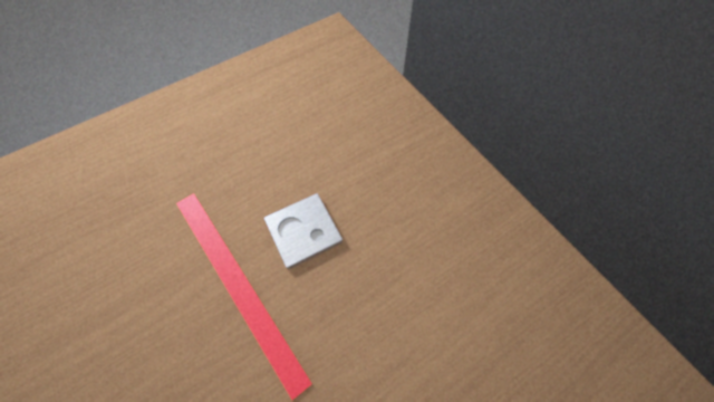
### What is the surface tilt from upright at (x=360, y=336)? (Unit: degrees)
90°

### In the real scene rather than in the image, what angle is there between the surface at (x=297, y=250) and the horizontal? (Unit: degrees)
0°

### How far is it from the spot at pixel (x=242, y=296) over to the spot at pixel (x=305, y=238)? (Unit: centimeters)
9.0 cm

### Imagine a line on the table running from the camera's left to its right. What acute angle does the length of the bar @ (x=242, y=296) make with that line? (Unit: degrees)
53°

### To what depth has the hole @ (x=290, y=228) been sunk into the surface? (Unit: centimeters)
0.5 cm

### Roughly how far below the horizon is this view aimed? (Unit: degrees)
63°

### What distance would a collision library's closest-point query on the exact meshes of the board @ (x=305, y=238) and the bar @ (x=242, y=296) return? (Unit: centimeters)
4.1 cm

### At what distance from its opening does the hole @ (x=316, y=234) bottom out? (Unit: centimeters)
0.7 cm

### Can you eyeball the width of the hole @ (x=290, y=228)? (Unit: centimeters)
2.9 cm

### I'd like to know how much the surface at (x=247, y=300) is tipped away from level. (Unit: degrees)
0°

